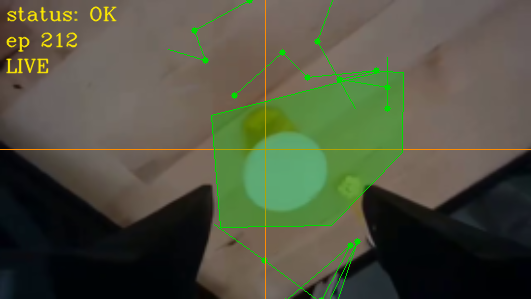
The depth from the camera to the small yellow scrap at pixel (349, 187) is twenty-three centimetres.
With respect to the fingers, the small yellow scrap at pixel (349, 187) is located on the right.
